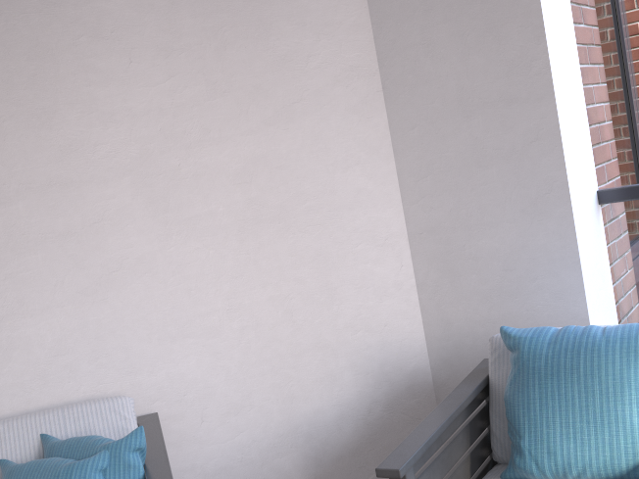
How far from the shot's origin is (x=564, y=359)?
238 cm

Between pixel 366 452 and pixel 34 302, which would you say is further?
pixel 366 452

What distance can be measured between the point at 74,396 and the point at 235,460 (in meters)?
0.60

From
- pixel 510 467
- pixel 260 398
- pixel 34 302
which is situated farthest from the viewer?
pixel 260 398

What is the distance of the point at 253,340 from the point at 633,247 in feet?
4.48

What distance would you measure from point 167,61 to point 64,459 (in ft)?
4.38

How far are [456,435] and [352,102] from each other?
1.20 meters

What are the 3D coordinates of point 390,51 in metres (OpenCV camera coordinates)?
(0.25, -0.65, 3.05)

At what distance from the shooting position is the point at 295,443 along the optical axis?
121 inches

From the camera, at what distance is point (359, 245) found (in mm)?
3099

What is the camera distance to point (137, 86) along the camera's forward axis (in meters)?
2.89

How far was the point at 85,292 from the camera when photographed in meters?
2.88

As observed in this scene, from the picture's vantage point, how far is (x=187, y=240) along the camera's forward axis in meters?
2.95

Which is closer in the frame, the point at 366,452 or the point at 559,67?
the point at 559,67

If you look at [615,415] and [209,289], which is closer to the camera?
[615,415]

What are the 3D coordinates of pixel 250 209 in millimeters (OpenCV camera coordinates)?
(-240, -105, 2999)

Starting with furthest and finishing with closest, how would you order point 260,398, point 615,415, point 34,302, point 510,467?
point 260,398
point 34,302
point 510,467
point 615,415

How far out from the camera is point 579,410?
2317 mm

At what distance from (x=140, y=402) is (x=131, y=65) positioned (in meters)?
1.14

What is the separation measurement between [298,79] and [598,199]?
3.71 feet

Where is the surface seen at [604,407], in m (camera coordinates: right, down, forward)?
(0.74, 0.44, 2.28)

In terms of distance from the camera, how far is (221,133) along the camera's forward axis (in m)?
2.96

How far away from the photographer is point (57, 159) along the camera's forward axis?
9.30 feet
